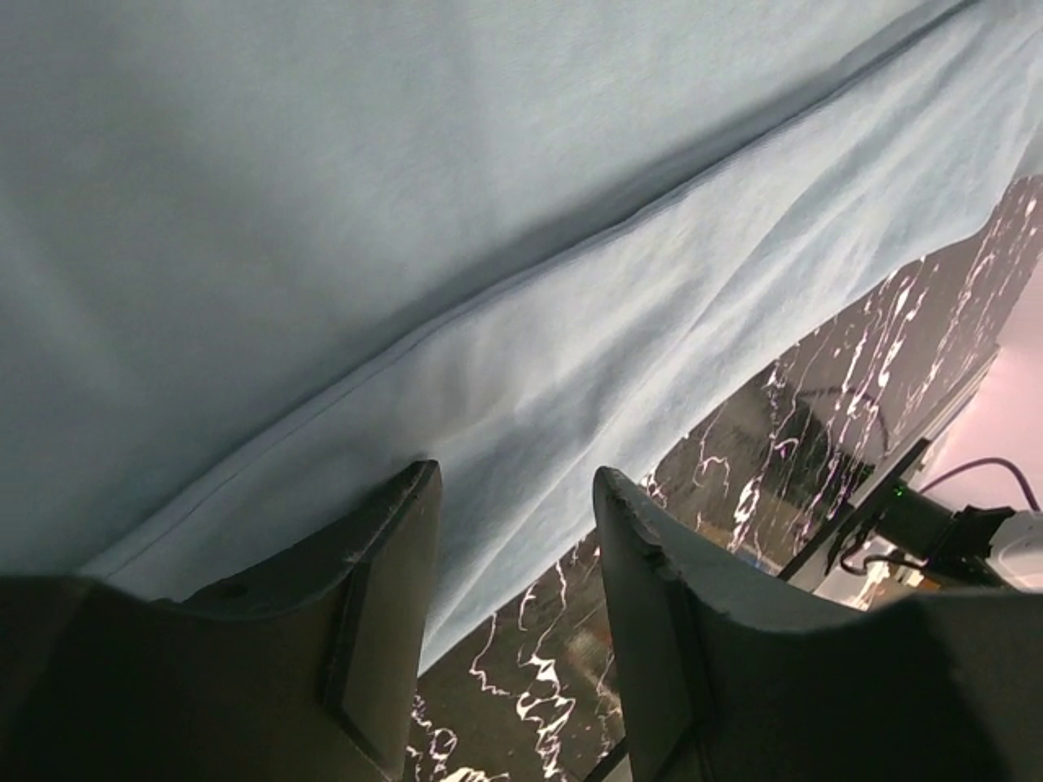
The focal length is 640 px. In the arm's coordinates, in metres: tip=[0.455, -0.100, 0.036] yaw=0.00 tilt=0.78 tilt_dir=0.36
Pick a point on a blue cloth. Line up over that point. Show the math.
Blue cloth: pixel (323, 243)
Where the gripper would land: (475, 448)
Error right in the image ≈ -0.029 m
Error up in the image ≈ 0.059 m
Image right, in the arm's axes = (cos(yaw), sin(yaw)) = (cos(0.00), sin(0.00)) = (1.000, 0.000)
Image up, in the arm's axes = (-sin(yaw), cos(yaw)) = (0.000, 1.000)
Move = error right * image right + error up * image up = -0.029 * (1.000, 0.000) + 0.059 * (0.000, 1.000) = (-0.029, 0.059) m
Goal = tip + move = (0.455, -0.100) + (-0.029, 0.059) = (0.426, -0.041) m
Length of the move = sqrt((-0.029)^2 + 0.059^2) = 0.066 m
Lined up to begin with (within 0.02 m)? 0.066 >= 0.02, so no
